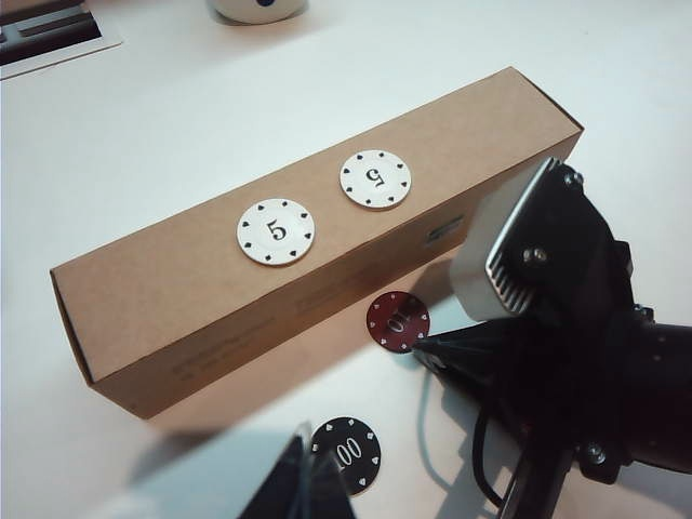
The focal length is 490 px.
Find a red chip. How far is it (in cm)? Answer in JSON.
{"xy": [397, 316], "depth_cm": 29.9}
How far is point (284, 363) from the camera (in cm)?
28.3
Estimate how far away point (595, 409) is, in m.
0.193
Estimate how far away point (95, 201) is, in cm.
32.8
